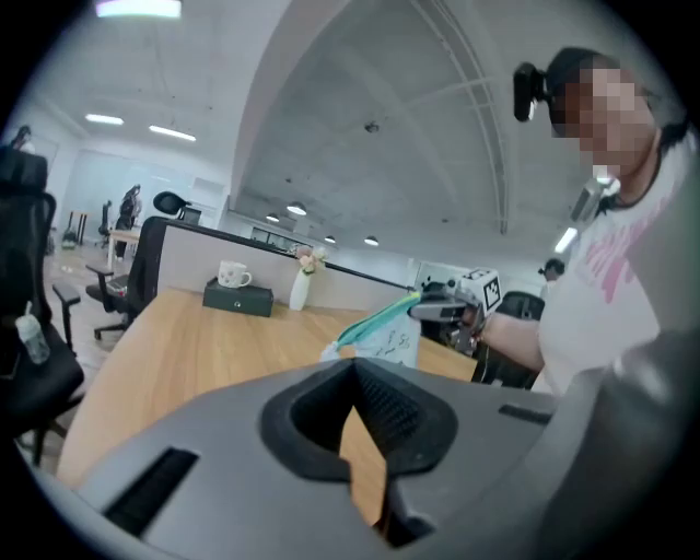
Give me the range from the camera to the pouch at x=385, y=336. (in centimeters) Somewhere near 24.5 cm.
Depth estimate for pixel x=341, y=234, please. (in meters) Pixel x=341, y=234 sits about 6.664 m away.
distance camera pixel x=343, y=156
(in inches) Looks like 118.0 in.
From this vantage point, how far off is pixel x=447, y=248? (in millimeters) Looks like 4782 mm.
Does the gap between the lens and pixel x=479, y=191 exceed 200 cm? Yes
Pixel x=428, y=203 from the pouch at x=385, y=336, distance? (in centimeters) They're about 458.7 cm apart.
